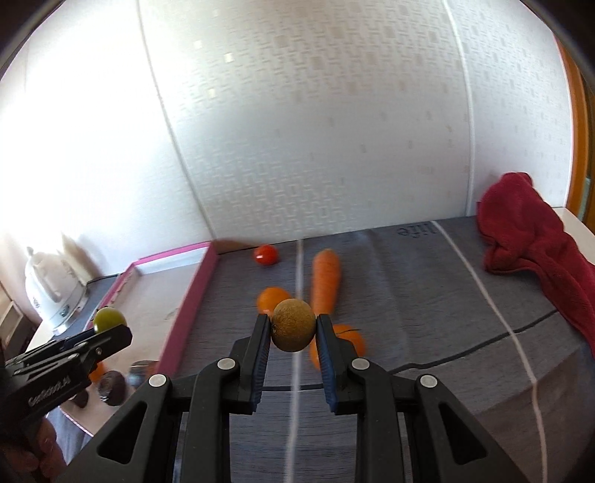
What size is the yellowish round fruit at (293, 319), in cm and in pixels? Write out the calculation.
Physical size: about 2.7 cm
Edges: (293, 298), (293, 351)
Apparent size = 351 - 298 = 53 px
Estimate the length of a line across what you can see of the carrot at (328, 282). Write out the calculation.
Physical size: about 2.6 cm
Edges: (312, 281), (339, 283)
Apparent size = sqrt((339 - 312)^2 + (283 - 281)^2) = 27 px
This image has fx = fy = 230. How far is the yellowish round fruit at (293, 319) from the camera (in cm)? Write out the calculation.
Distance = focal length * physical size / apparent size = 230 * 2.7 / 53 = 11.7 cm
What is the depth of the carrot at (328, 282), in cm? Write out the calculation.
Distance = focal length * physical size / apparent size = 230 * 2.6 / 27 = 22.1 cm
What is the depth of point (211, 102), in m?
0.211
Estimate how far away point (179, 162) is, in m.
0.259
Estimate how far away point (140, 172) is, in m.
0.265
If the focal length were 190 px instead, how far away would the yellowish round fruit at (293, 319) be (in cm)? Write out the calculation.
Distance = focal length * physical size / apparent size = 190 * 2.7 / 53 = 9.7 cm
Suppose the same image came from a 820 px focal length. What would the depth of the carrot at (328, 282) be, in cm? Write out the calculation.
Distance = focal length * physical size / apparent size = 820 * 2.6 / 27 = 79.0 cm
